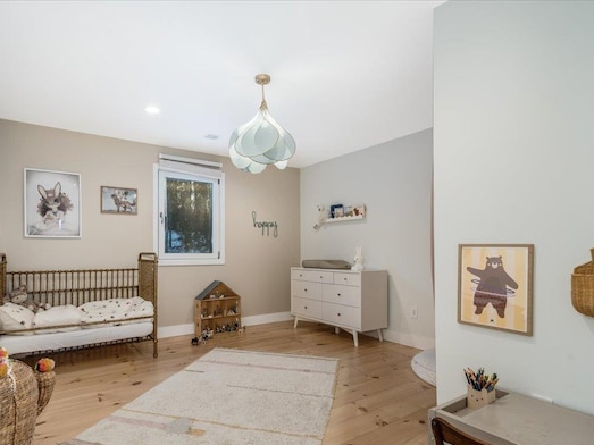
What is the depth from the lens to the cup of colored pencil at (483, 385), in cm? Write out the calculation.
Edge pixels: (479, 368), (479, 408)
Real size parallel to the image plane ≈ 18.0 cm
Apparent size = 408 - 368 = 40 px
Focal length ≈ 340 px
Depth = focal length * real size / apparent size = 340 * 18.0 / 40 = 153.0 cm
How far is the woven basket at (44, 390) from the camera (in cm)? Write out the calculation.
Edge pixels: (37, 372), (39, 415)
Real size parallel to the image plane ≈ 23.5 cm
Apparent size = sqrt((39 - 37)^2 + (415 - 372)^2) = 43 px
Depth = focal length * real size / apparent size = 340 * 23.5 / 43 = 185.8 cm
